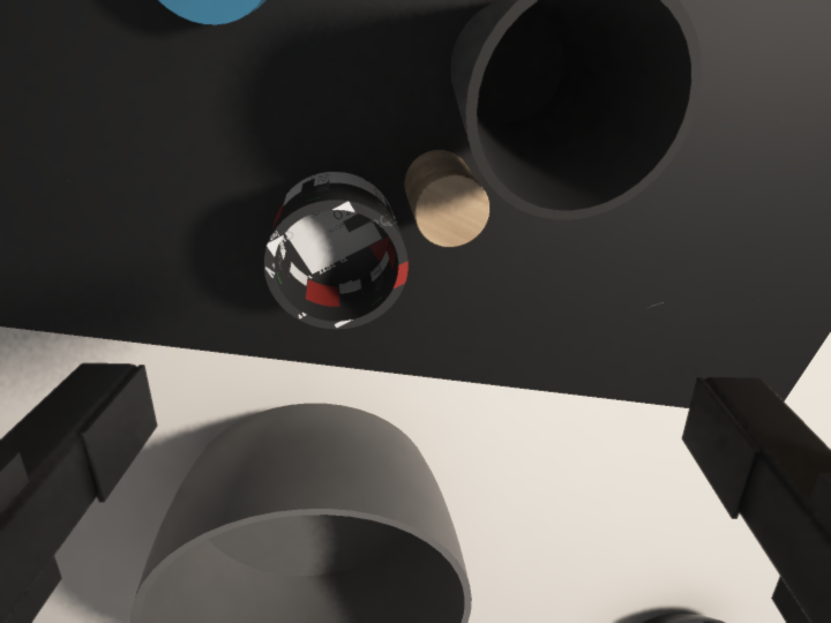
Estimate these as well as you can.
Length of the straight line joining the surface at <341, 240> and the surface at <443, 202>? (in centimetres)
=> 5.3
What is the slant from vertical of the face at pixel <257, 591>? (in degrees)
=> 11
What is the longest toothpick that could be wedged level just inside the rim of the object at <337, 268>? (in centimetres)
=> 4.7
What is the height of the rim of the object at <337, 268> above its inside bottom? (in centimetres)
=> 3.0
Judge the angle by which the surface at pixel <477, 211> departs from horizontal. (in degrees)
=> 0
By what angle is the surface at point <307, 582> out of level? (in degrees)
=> 75
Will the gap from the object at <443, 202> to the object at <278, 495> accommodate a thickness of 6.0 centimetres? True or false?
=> True
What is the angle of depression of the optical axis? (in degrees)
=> 59
